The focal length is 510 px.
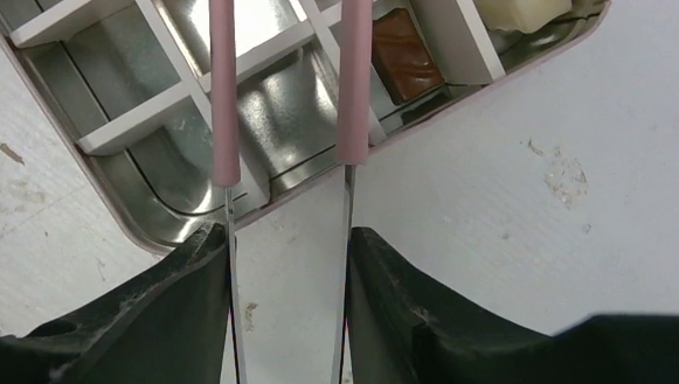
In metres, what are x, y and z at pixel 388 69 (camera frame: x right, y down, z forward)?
(0.019, -0.048, 0.199)

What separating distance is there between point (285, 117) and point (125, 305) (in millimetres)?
145

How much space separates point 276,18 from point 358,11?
0.09m

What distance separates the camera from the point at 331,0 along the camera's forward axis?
175 millimetres

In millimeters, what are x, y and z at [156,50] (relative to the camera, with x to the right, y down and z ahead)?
(-75, -58, 200)

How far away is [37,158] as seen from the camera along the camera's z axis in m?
0.21

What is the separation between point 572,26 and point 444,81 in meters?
0.05

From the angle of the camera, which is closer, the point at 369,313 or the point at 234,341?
the point at 369,313

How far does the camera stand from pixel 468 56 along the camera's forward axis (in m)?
0.18

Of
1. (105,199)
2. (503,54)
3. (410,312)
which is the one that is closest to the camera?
(410,312)

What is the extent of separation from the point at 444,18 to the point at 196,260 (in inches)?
4.98

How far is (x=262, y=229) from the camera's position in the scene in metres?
0.23

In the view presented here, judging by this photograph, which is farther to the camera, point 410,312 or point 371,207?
point 371,207

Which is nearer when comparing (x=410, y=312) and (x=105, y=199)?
(x=410, y=312)

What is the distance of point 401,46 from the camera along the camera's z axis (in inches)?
7.76

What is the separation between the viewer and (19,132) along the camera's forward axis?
0.673 feet

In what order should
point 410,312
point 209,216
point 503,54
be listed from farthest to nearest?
point 209,216
point 503,54
point 410,312

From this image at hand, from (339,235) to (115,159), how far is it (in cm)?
10.2

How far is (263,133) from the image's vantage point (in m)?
0.22

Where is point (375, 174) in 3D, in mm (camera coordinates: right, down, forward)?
(16, -8, 229)

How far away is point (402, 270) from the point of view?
10.4cm

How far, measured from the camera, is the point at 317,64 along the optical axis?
0.704ft

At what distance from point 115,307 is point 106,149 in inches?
4.37
